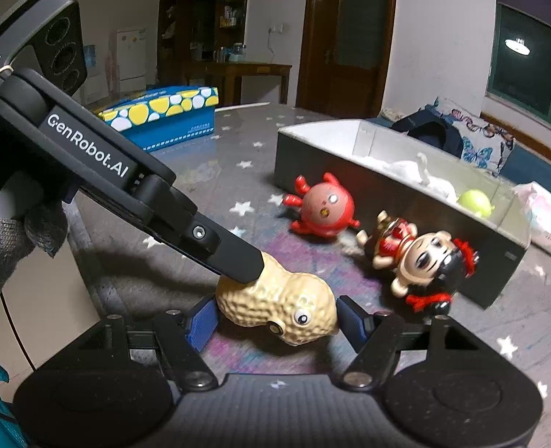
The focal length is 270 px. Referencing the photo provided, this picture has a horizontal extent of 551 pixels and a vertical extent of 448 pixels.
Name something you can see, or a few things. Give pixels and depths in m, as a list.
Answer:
- red round toy (325, 207): 0.226 m
- green ball (474, 202): 0.262 m
- tan peanut toy (277, 302): 0.121 m
- grey box (332, 166): 0.256 m
- black-haired doll (419, 262): 0.169 m

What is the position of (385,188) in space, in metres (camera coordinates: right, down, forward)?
(0.096, -0.032, 0.223)

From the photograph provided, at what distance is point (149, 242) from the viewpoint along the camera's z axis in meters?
0.231

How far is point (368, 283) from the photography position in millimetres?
209

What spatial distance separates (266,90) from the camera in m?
2.659

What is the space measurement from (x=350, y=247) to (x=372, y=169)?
75 millimetres

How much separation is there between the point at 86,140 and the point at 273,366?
5.88 inches

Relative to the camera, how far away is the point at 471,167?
0.991ft

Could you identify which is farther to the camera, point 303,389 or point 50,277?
point 50,277

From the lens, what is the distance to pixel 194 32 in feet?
11.060

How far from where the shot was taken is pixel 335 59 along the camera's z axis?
7.310 feet

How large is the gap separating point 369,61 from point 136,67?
11.365ft

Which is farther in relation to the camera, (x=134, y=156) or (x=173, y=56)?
(x=173, y=56)

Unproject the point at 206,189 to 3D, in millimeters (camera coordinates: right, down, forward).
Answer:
(-83, -42, 318)

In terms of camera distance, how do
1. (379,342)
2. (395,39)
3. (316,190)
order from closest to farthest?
(379,342), (316,190), (395,39)

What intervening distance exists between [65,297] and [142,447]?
1.408 meters

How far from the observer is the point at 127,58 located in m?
3.149

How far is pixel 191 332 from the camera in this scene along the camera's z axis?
0.307 ft
